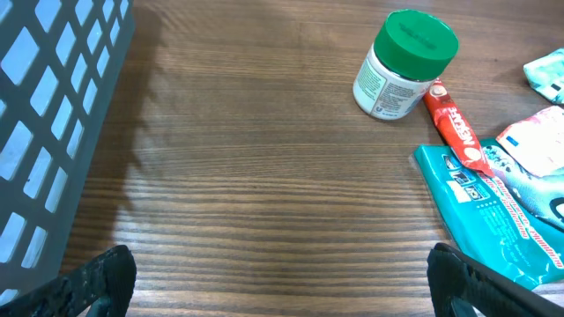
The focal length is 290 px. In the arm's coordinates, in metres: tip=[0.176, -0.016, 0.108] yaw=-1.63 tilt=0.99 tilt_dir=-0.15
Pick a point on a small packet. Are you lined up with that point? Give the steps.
Small packet: at (531, 140)
Where the gripper would land if lowered vertically: (259, 293)
Error right in the image ≈ 0.252 m
Error up in the image ≈ 0.133 m
Image right, in the arm's axes = (cos(yaw), sin(yaw)) = (cos(-1.63), sin(-1.63)) = (-0.059, -0.998)
Image up, in the arm's axes = (-sin(yaw), cos(yaw)) = (0.998, -0.059)
Move = error right * image right + error up * image up = 0.252 * (-0.059, -0.998) + 0.133 * (0.998, -0.059) = (0.118, -0.259) m
New position = tip + move = (0.176, -0.016) + (0.118, -0.259) = (0.294, -0.275) m
Length of the move = sqrt(0.118^2 + (-0.259)^2) = 0.285 m
Lined up (within 0.02 m)? 0.285 >= 0.02, so no
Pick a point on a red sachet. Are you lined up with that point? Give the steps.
Red sachet: at (451, 122)
Where the gripper would land if lowered vertically: (259, 293)
Error right in the image ≈ 0.186 m
Error up in the image ≈ 0.157 m
Image right, in the arm's axes = (cos(yaw), sin(yaw)) = (cos(-1.63), sin(-1.63)) = (-0.059, -0.998)
Image up, in the arm's axes = (-sin(yaw), cos(yaw)) = (0.998, -0.059)
Move = error right * image right + error up * image up = 0.186 * (-0.059, -0.998) + 0.157 * (0.998, -0.059) = (0.146, -0.195) m
New position = tip + move = (0.176, -0.016) + (0.146, -0.195) = (0.322, -0.211) m
Length of the move = sqrt(0.146^2 + (-0.195)^2) = 0.244 m
Lined up (within 0.02 m)? 0.244 >= 0.02, so no
